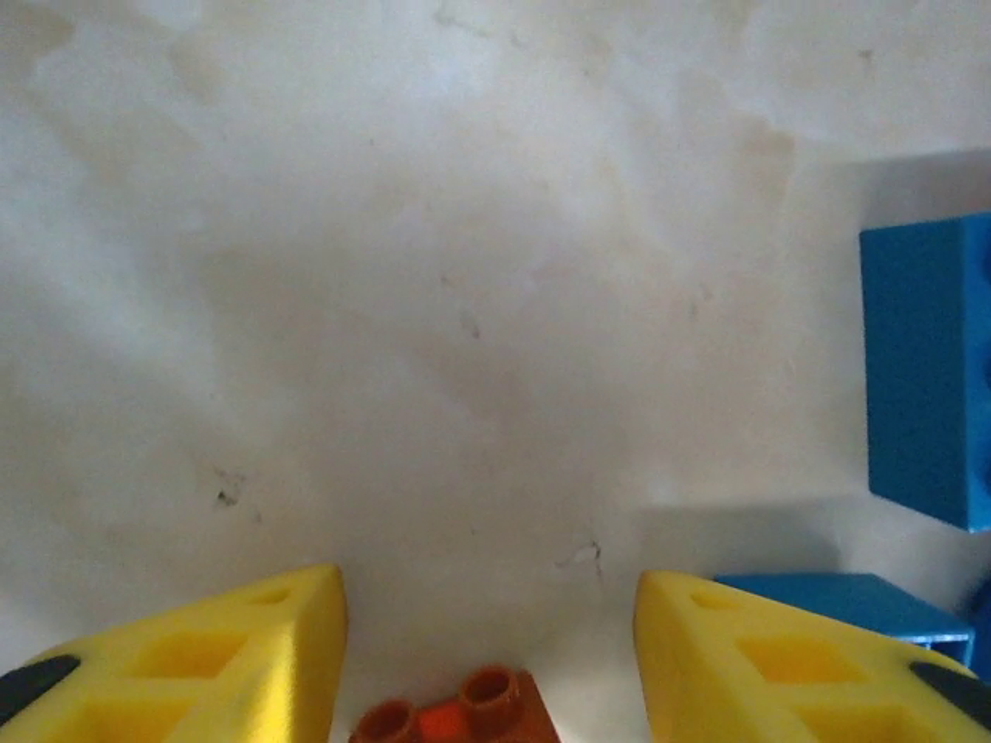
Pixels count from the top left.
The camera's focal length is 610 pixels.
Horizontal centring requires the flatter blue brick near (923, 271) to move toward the left.
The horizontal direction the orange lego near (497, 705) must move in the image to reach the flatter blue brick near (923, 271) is right.
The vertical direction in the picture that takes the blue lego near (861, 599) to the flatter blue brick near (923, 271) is up.
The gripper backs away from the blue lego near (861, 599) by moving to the left.
